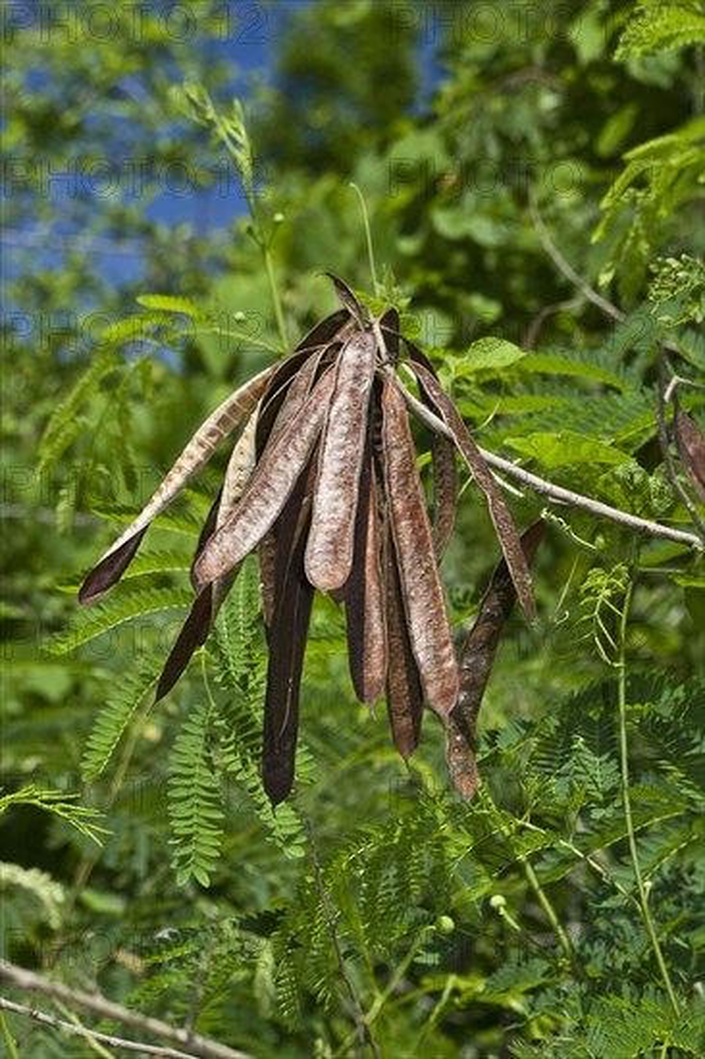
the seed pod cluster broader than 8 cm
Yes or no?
Yes
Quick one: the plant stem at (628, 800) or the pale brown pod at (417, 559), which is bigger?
The plant stem
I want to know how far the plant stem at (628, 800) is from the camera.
101.3 cm
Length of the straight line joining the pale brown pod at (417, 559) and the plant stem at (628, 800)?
20.9 cm
